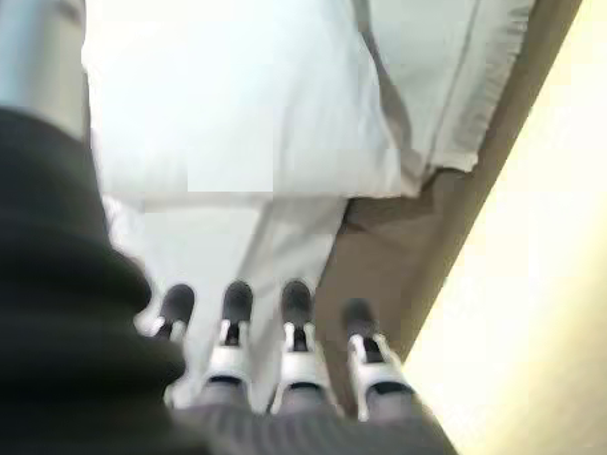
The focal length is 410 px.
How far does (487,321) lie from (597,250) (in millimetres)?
180

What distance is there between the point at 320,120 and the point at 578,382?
50.0 cm

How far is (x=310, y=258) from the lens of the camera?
0.73 m

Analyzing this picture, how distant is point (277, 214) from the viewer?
0.70m

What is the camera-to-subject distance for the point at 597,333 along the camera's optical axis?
0.64m

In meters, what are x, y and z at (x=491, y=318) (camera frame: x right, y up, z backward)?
(0.299, -0.149, -0.739)

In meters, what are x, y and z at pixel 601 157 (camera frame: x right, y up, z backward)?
(0.421, 0.101, -0.686)

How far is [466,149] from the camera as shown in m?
0.60

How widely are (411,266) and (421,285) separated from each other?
3.0cm

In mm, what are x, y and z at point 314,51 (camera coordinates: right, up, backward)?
(12, 241, -584)

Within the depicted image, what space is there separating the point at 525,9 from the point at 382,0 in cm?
17.5

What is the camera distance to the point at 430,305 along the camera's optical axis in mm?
652

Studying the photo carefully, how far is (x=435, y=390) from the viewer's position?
2.451 ft

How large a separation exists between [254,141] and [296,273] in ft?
0.79

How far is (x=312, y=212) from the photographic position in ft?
2.32

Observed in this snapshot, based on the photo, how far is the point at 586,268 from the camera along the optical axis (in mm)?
666

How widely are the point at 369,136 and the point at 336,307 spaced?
30.4 centimetres

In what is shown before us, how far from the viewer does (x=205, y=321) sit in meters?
0.75
